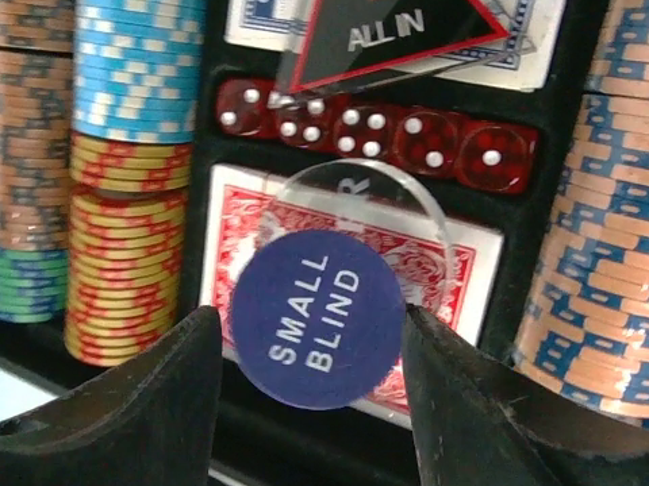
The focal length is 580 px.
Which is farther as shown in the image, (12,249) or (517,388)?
(12,249)

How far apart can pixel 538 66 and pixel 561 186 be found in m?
0.030

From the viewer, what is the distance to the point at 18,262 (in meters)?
0.203

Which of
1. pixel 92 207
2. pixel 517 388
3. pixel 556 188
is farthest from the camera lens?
pixel 92 207

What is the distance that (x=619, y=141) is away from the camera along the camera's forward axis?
0.121 metres

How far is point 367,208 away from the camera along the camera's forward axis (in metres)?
0.161

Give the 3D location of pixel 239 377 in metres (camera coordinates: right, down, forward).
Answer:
(-0.028, 0.045, 0.193)

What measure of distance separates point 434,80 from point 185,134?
0.257 feet

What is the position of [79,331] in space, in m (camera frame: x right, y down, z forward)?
(-0.083, 0.030, 0.194)

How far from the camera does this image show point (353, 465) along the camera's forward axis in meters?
0.169

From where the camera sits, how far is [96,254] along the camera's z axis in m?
0.185

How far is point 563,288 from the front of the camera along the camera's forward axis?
0.436ft

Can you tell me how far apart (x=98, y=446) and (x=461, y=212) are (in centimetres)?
11.7

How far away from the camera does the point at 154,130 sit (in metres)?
0.175

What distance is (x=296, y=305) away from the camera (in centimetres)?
14.3

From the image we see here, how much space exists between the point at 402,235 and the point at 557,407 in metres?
0.082

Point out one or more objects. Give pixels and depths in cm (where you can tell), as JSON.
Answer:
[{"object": "clear disc", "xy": [350, 200]}, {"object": "blue SMALL BLIND disc", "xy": [317, 319], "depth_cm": 14.5}, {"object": "red deck", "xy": [438, 261], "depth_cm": 15.6}]

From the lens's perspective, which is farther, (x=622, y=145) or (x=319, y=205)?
(x=319, y=205)
